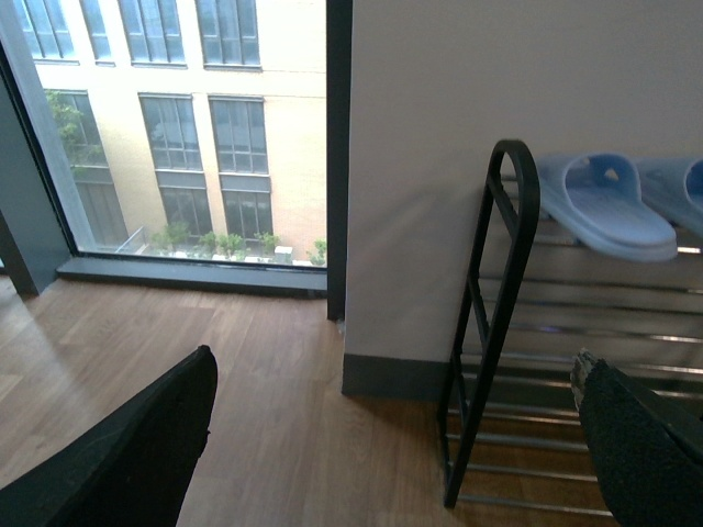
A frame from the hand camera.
Forward distance along the gripper's pointing direction, fingertips to the slipper located at (591, 194)?
A. 214 mm
B. 354 mm
Answer:
B. 354 mm
How far laterally do the gripper fingers have to travel to be aligned with the slipper located at (591, 194)?
A. right: 243 mm
B. left: 243 mm
Answer:
A. right: 243 mm
